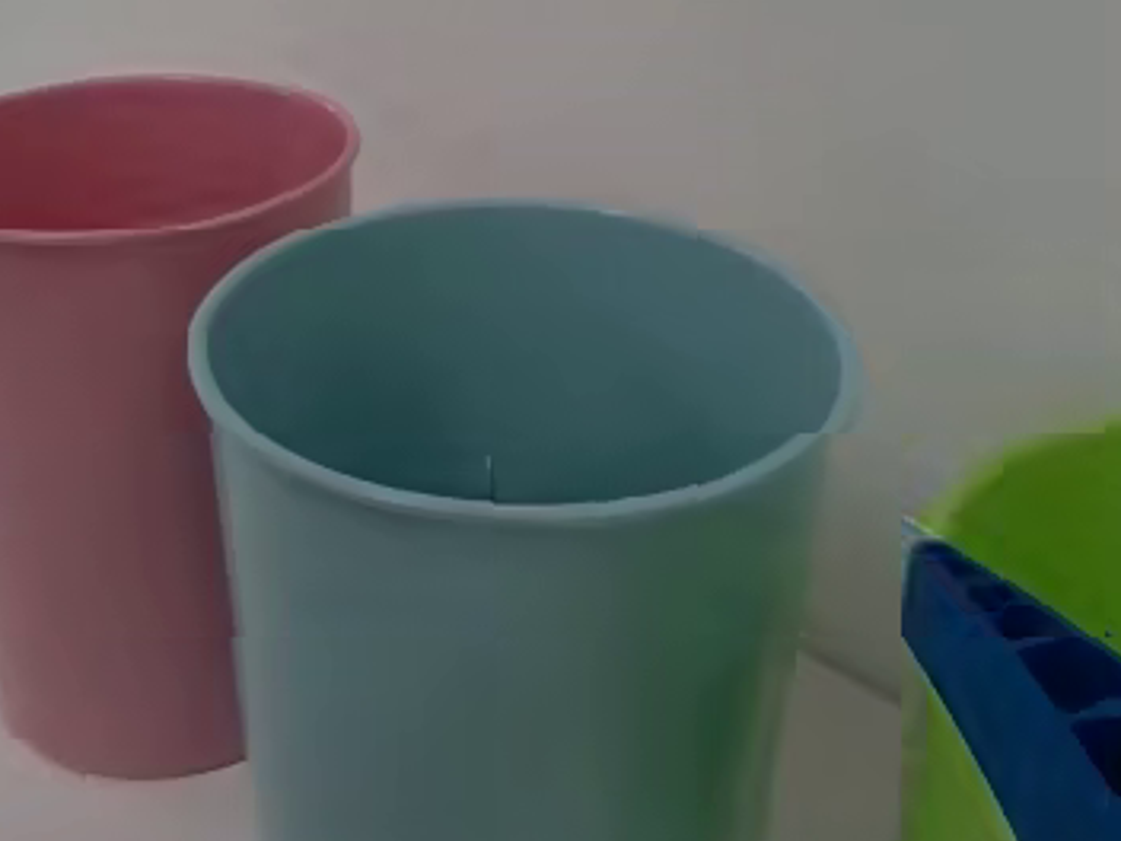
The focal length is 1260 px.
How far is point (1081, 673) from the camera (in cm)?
11.6
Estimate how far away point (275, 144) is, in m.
0.506
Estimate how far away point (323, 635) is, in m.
0.281
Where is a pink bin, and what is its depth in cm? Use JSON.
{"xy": [52, 281], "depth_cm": 37.6}
